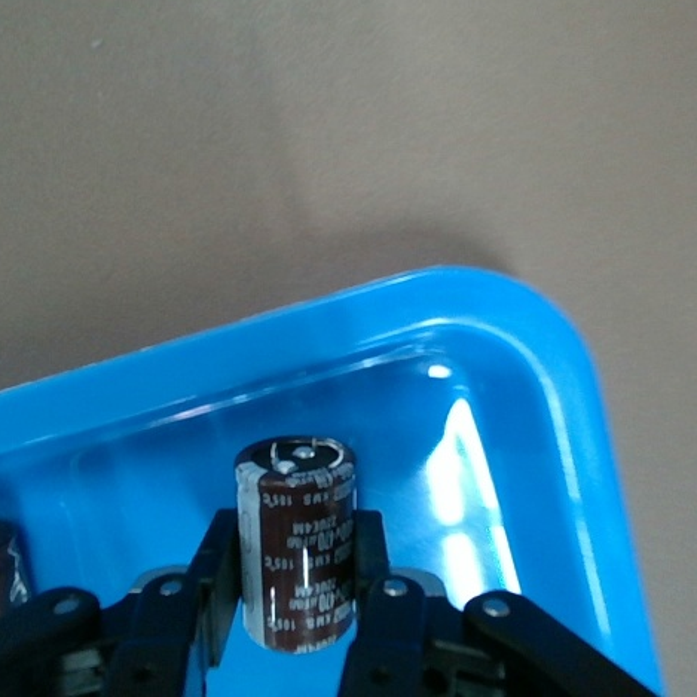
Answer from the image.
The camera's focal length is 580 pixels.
Left or right: which way does the brown electrolytic capacitor travel to reach the blue tray near column 553, row 333 in this shot? right
Compared with 1 centimeter, is the brown electrolytic capacitor wider? Answer yes or no. yes
vertically in the picture, does the brown electrolytic capacitor go down or up to reach the blue tray near column 553, row 333? up
